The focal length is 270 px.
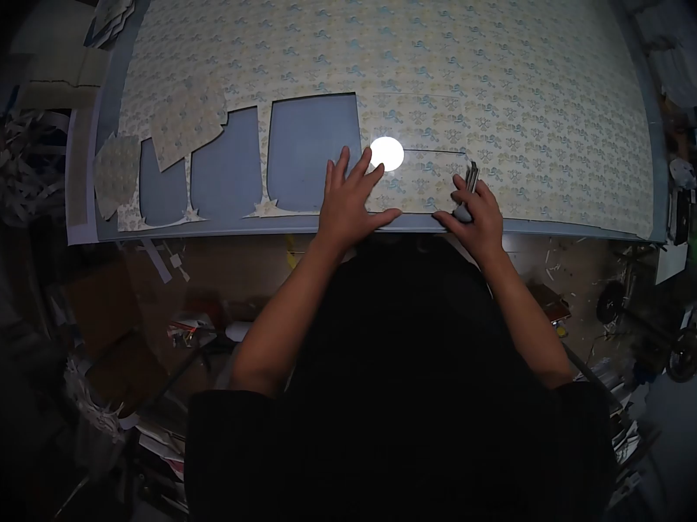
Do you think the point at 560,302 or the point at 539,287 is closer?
the point at 560,302

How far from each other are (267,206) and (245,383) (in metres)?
0.307

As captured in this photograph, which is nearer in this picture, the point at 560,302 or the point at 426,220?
the point at 426,220

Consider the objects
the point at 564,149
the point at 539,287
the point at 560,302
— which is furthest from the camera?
the point at 539,287

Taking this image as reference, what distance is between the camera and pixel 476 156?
41.3 cm

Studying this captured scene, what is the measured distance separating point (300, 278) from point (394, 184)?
223 millimetres

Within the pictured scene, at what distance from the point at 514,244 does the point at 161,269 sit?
7.463 ft

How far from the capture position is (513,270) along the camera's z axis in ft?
1.311

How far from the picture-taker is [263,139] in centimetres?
43.8

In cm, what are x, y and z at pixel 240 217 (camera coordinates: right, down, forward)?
(-20.9, -8.4, 48.6)

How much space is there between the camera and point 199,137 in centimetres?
44.2

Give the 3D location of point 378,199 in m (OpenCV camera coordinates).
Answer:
(0.051, -0.106, 0.451)

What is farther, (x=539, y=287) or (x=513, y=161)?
(x=539, y=287)

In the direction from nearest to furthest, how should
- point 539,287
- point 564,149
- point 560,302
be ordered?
point 564,149, point 560,302, point 539,287

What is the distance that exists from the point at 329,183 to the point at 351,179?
0.040 m

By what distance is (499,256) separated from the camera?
0.396 metres

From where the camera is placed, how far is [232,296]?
5.218 ft

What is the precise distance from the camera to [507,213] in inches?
16.94

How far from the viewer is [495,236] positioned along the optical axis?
0.390 meters

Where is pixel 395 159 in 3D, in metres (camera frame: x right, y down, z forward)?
(0.281, -0.616, 1.534)

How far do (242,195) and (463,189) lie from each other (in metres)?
0.400

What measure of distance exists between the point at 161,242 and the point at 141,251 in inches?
10.33

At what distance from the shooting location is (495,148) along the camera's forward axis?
406 millimetres
